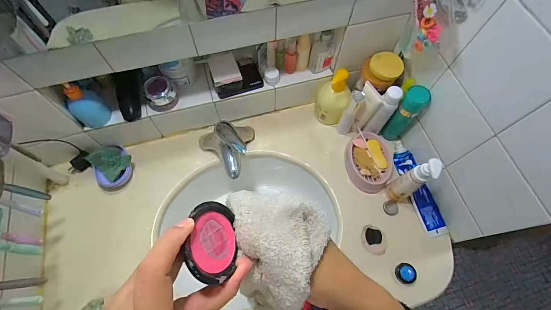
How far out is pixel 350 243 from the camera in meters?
0.64

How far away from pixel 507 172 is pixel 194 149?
649mm

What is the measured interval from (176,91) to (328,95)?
0.35m

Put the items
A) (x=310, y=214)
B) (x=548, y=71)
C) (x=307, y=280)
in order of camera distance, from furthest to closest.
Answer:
(x=548, y=71)
(x=310, y=214)
(x=307, y=280)

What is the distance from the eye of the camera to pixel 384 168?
683 millimetres

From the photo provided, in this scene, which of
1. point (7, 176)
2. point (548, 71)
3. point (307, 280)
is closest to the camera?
point (307, 280)

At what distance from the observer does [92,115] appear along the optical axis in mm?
608

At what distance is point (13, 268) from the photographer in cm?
54.3

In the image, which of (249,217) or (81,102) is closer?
(249,217)

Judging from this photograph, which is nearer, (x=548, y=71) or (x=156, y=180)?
(x=548, y=71)

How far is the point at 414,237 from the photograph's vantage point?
2.121ft

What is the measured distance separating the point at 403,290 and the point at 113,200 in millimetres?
677

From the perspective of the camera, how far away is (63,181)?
0.68 m

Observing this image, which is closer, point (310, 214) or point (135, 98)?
point (310, 214)

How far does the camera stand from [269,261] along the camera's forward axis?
233 mm

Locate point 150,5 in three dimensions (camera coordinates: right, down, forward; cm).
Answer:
(-38.2, -45.8, 86.4)

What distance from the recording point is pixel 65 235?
62.9 centimetres

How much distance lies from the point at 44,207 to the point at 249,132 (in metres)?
0.50

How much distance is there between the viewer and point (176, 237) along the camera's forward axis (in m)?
0.20

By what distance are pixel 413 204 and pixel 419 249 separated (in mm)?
102

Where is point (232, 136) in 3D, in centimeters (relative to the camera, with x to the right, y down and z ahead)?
(-9.4, -4.0, 62.9)

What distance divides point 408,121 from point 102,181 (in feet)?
2.40

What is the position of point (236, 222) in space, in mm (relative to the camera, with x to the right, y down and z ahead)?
(-36, 62, 258)
